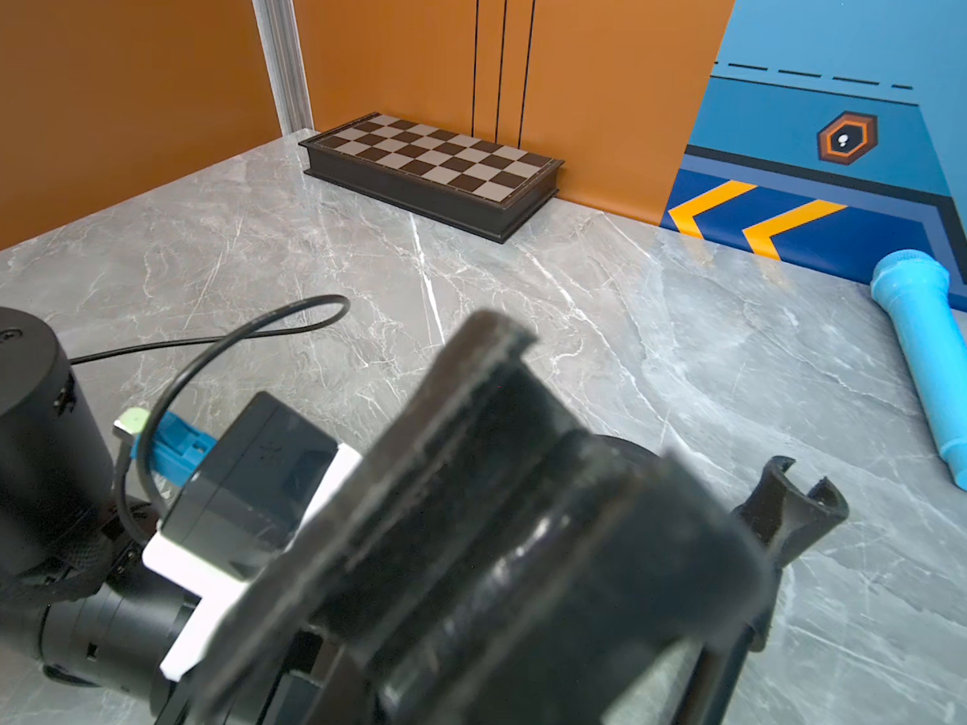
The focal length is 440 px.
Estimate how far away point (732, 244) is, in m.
0.526
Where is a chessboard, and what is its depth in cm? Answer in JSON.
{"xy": [469, 181], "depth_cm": 50.8}
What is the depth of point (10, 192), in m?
0.490
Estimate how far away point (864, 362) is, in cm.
36.6
